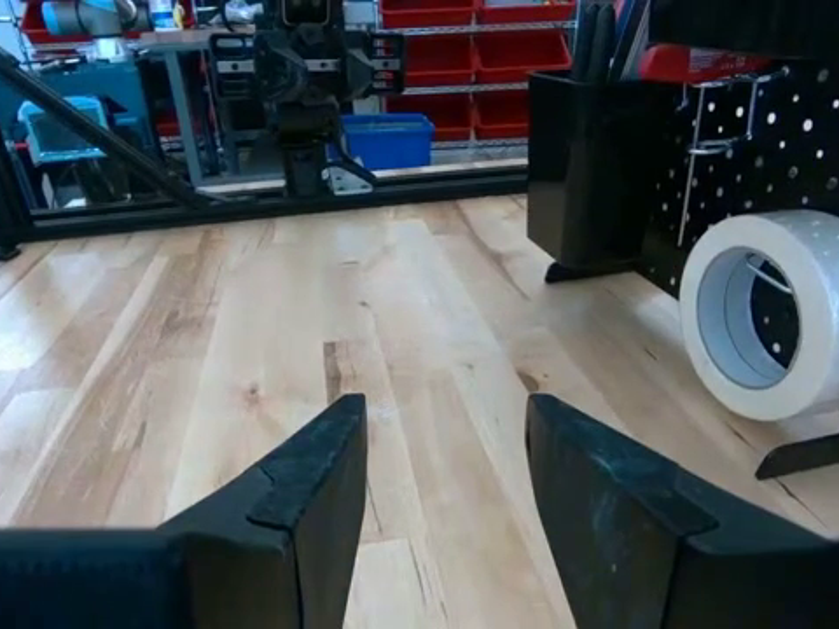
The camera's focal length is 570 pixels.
With respect to the fingers, the white tape roll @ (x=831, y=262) is located on the right.
The axial distance from the jaws to the white tape roll is 16.4 centimeters.
